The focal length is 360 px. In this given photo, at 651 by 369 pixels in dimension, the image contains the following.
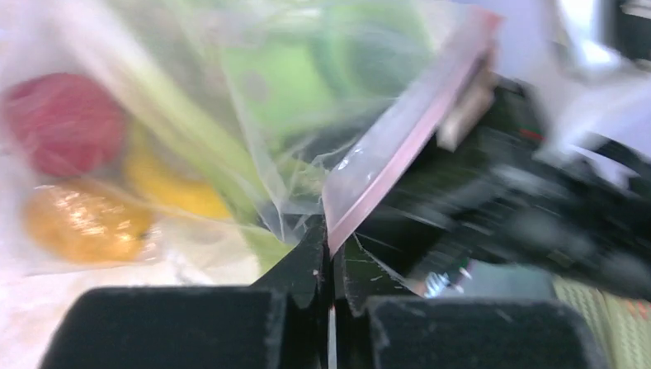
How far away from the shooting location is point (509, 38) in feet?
1.994

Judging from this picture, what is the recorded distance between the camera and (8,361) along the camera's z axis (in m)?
0.266

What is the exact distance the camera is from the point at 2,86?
0.896 ft

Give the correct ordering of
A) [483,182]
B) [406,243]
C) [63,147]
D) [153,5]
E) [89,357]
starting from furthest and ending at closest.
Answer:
[153,5], [63,147], [406,243], [483,182], [89,357]

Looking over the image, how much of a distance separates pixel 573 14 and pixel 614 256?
0.104m

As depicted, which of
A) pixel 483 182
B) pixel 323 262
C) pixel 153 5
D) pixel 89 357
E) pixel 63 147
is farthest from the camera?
pixel 153 5

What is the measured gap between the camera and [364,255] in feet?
0.338

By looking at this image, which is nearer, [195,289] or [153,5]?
[195,289]

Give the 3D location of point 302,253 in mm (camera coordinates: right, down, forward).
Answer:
(-7, 20, 102)

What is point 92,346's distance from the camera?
31 millimetres

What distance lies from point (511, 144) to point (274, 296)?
126 millimetres

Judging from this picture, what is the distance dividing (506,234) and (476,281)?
1.630ft

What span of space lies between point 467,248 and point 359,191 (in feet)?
0.211

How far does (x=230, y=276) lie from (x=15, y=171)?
0.624ft

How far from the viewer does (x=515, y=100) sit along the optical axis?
5.75 inches

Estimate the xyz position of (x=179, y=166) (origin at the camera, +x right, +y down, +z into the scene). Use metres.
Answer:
(-0.124, -0.015, 0.304)

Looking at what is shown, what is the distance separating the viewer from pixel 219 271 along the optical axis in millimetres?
337

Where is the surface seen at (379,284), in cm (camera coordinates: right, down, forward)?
(1.3, 2.3, 8.3)

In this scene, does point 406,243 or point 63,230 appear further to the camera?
point 63,230

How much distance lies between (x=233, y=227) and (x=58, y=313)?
5.84 inches

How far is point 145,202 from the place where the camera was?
0.302m

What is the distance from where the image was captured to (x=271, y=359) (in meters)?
0.032

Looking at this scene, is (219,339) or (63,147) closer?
(219,339)
